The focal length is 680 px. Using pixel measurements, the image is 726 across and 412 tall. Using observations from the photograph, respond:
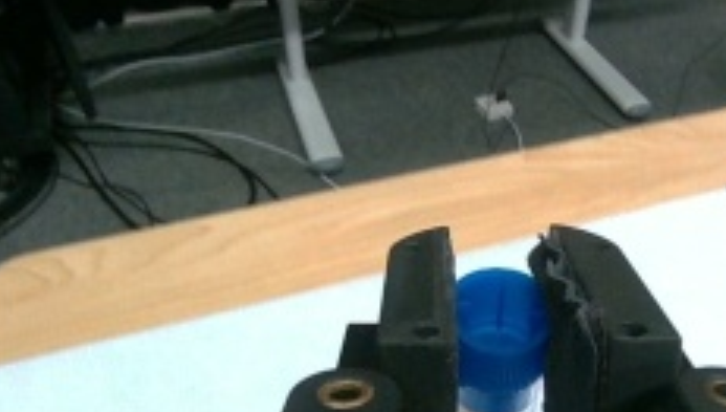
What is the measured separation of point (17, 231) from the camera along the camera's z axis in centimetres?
135.6

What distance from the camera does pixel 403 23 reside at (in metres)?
1.976

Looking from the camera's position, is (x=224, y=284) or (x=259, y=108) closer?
(x=224, y=284)

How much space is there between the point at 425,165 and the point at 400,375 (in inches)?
54.50

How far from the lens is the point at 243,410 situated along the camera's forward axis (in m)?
0.274

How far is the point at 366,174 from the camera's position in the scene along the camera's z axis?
143.5 cm

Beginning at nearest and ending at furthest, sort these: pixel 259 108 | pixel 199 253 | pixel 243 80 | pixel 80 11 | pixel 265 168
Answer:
1. pixel 199 253
2. pixel 265 168
3. pixel 259 108
4. pixel 243 80
5. pixel 80 11

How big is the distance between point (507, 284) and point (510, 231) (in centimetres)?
29.2

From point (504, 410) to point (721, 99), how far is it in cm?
175.5

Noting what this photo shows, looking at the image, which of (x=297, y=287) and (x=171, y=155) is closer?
(x=297, y=287)

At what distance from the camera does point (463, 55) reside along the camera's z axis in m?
1.839

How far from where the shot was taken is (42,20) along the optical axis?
132.9 cm

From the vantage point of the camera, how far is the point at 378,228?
1.277ft

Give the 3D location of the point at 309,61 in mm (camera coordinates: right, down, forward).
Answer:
(-133, -374, 1849)

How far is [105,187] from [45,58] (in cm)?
28.2

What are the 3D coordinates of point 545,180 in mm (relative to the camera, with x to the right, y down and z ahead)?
(113, -15, 417)

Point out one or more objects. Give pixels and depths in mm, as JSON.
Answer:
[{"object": "blue-capped tube", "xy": [498, 360], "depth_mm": 89}]

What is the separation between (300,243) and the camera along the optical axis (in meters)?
0.381
